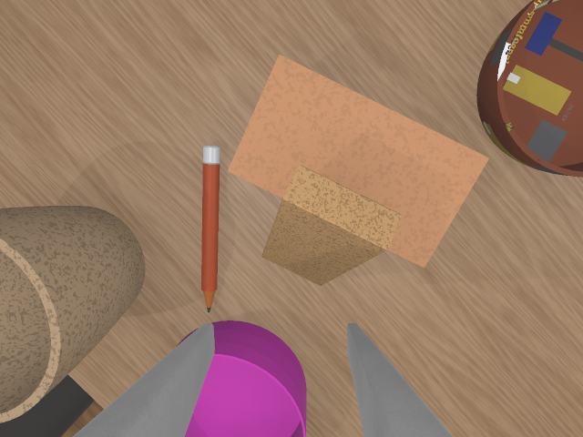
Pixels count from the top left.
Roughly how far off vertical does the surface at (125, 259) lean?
about 7 deg

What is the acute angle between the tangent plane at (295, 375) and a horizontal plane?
about 88 deg

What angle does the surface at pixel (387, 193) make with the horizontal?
about 0 deg

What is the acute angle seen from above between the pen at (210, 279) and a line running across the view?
about 87 deg

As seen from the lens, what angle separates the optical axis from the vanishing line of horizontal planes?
about 79 deg

